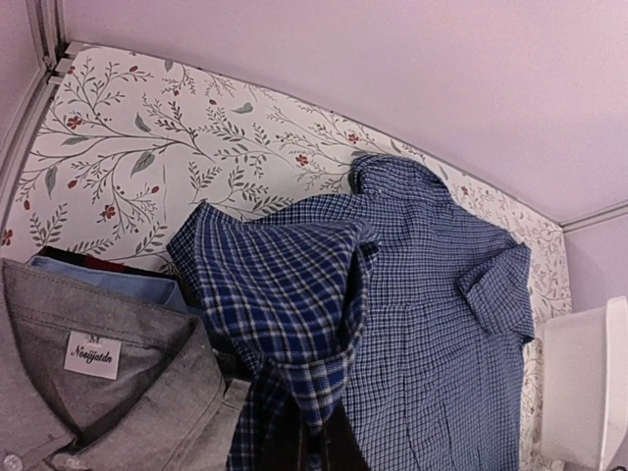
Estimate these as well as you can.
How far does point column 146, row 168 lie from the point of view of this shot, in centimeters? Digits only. 29.9
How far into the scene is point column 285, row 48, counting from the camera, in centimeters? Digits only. 34.1
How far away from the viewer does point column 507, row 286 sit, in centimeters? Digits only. 49.7
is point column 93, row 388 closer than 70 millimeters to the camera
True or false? False
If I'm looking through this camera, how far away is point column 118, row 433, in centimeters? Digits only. 13.8
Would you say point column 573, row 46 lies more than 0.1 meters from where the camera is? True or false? True
